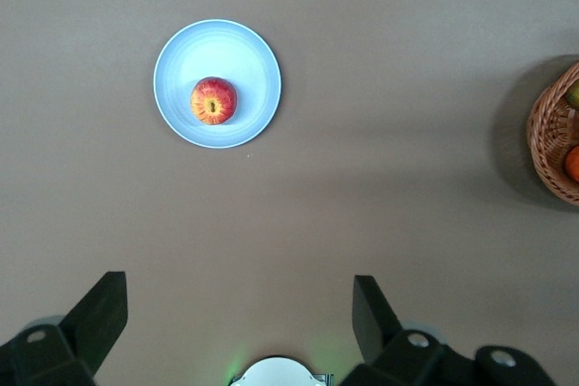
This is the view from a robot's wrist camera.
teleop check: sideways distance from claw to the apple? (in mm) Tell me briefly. Roughly 67 mm left.
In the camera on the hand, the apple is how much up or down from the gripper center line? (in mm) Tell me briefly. Roughly 102 mm up.
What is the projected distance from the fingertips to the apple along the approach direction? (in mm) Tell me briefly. The apple is 409 mm ahead.
